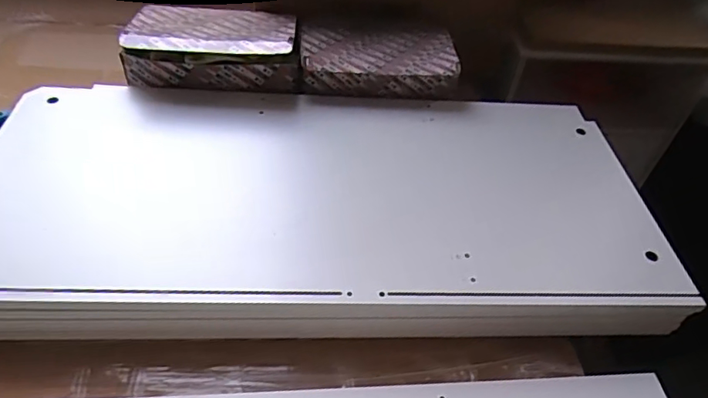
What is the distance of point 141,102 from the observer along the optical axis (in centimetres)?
72.5

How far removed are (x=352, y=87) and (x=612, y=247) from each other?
0.408 m

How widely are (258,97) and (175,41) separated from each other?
0.436ft

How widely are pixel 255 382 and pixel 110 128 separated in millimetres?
385

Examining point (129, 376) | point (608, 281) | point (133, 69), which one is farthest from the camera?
point (133, 69)

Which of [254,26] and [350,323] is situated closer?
[350,323]

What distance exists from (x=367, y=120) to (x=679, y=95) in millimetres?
734

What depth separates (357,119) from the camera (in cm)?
75.3

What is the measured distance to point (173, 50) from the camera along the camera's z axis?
705 millimetres

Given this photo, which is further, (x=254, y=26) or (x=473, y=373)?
(x=254, y=26)

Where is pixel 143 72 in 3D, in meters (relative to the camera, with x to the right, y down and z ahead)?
(-0.291, -0.176, 0.735)

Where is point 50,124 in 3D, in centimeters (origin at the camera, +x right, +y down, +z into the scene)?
(-38.0, -9.3, 66.3)

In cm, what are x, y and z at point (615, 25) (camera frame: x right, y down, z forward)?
(56.6, -37.6, 114.6)

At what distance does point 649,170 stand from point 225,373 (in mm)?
1060

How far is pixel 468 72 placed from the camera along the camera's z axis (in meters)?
0.940

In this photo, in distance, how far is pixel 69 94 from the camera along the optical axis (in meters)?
0.716

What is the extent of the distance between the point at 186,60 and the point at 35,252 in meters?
0.309

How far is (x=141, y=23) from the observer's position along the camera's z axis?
748 mm

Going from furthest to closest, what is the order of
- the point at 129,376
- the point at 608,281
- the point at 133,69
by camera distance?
the point at 133,69 → the point at 608,281 → the point at 129,376

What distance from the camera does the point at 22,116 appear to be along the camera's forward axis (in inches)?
26.27

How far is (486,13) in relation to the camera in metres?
0.898

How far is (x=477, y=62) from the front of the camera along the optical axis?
936mm
